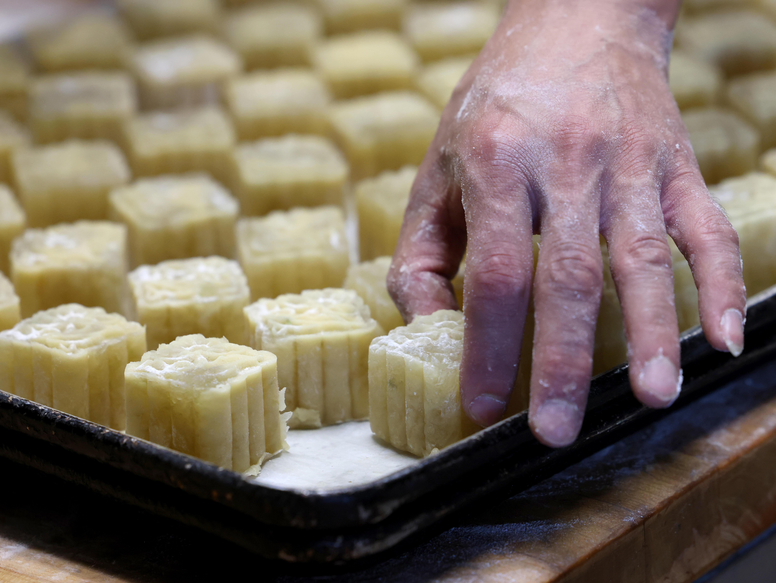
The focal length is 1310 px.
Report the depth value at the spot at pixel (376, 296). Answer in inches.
About 21.1 in

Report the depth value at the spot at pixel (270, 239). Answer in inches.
About 23.5 in

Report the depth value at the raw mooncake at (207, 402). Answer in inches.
About 17.4 in

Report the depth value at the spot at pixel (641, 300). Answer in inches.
About 16.5 in

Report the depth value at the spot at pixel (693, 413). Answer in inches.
About 20.0 in

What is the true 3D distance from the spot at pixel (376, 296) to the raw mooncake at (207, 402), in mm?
About 114 mm

